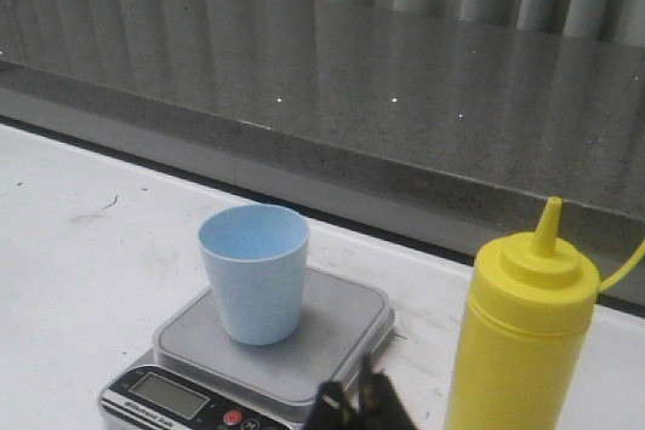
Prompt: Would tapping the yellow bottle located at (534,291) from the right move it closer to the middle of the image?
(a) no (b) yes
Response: b

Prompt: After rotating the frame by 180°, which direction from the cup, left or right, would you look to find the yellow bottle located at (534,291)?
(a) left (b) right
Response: a

